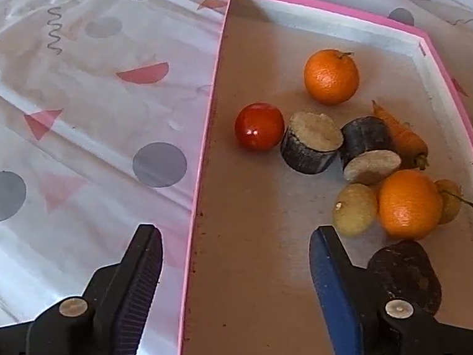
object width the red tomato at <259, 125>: 0.03 m
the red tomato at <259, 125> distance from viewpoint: 0.22 m
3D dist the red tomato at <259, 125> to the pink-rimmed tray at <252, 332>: 0.11 m
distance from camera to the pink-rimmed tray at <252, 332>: 0.16 m
